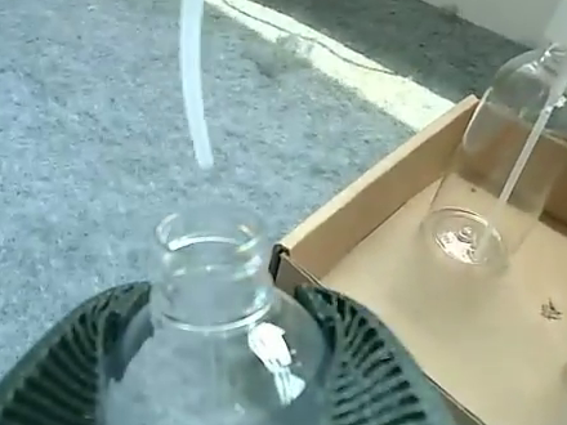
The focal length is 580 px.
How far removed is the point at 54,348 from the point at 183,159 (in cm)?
20.1

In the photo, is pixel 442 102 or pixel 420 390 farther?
pixel 442 102

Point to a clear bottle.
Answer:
(210, 311)

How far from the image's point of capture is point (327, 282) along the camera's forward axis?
24.4 cm

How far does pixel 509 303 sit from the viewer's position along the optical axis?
0.829ft

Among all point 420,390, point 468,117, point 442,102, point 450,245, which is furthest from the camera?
point 442,102

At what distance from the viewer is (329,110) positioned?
1.101ft

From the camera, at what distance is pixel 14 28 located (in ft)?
1.151

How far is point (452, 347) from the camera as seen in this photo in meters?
0.233

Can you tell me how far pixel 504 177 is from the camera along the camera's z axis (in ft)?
0.751

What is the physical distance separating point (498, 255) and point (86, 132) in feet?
0.672

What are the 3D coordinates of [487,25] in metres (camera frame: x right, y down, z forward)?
(0.151, -0.139, 0.435)

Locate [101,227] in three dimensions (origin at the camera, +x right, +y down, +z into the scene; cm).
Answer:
(-7.9, 0.7, 24.9)

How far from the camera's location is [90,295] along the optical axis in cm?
22.5

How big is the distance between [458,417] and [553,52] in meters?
0.123

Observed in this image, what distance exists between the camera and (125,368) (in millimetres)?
102

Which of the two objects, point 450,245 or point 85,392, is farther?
point 450,245

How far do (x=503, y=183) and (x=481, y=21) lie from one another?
0.826ft
